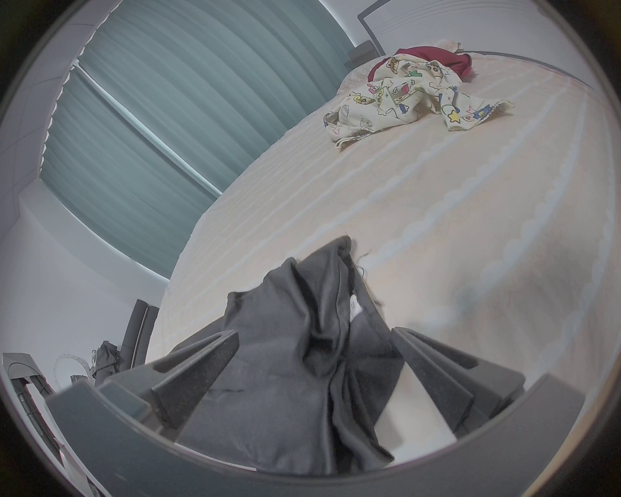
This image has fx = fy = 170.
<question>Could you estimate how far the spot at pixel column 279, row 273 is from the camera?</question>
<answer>The spot at pixel column 279, row 273 sits about 18.8 centimeters away.</answer>
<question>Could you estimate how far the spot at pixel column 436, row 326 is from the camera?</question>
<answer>The spot at pixel column 436, row 326 sits about 9.8 centimeters away.</answer>
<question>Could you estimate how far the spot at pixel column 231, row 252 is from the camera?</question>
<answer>The spot at pixel column 231, row 252 sits about 39.3 centimeters away.</answer>
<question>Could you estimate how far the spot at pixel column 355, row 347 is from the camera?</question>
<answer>The spot at pixel column 355, row 347 sits about 11.8 centimeters away.</answer>
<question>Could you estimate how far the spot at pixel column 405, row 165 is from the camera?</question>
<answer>The spot at pixel column 405, row 165 sits about 19.9 centimeters away.</answer>
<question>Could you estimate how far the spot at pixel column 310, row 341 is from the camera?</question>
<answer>The spot at pixel column 310, row 341 sits about 12.4 centimeters away.</answer>
